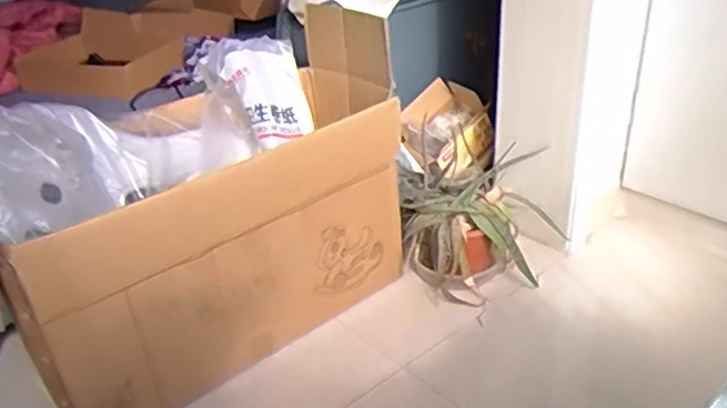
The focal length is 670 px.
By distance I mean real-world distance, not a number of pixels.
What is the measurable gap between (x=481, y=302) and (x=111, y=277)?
0.832 meters

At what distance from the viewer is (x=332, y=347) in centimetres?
140.0

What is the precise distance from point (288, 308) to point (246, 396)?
22.0 cm

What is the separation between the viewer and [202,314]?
128.7 cm

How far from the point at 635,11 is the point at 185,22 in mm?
1195

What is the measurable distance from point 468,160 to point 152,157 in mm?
942

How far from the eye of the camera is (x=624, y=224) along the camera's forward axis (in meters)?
1.816

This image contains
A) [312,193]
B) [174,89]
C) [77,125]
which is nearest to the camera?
[77,125]

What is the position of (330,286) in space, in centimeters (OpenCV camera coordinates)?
(-7.4, 18.4, 148.7)

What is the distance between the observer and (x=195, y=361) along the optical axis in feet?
4.349

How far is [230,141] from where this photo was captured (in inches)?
57.84

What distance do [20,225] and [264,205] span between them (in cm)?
40.9

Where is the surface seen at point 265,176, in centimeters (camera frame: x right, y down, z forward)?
(-17.7, -4.9, 121.8)

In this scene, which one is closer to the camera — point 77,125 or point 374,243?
point 77,125

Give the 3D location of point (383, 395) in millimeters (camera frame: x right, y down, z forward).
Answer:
(40, 381, 1321)

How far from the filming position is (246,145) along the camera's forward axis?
59.31 inches

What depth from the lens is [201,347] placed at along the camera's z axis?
1.322 metres

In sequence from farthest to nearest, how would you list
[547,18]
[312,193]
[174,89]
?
[174,89]
[547,18]
[312,193]

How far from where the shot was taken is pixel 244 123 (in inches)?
59.42

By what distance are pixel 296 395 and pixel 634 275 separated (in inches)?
36.55

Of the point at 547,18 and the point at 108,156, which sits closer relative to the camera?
the point at 108,156

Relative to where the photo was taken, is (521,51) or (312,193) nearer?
(312,193)

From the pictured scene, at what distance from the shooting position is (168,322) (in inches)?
48.71
